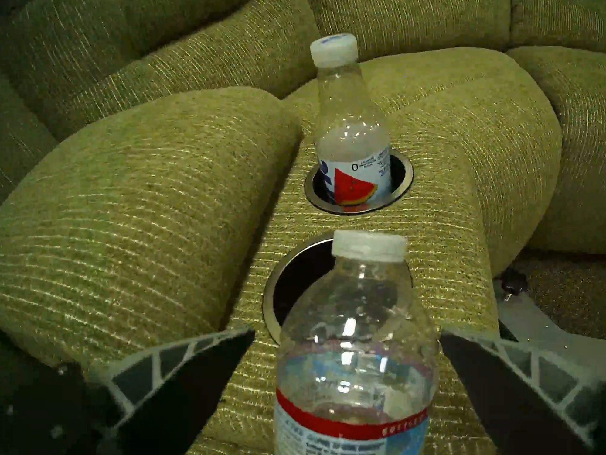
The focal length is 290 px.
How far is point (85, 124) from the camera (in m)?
0.388
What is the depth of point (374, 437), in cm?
8.1
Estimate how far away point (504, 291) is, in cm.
67.1
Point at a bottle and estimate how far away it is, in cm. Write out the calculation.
Position in the image: (358, 351)
Edges: (276, 391), (432, 397)
Span in the image = sqrt((432 - 276)^2 + (397 - 391)^2) = 156 px
Physical span ≈ 5.0 cm
Distance = focal length * physical span / span in the image = 290 * 5.0 / 156 = 9.3 cm
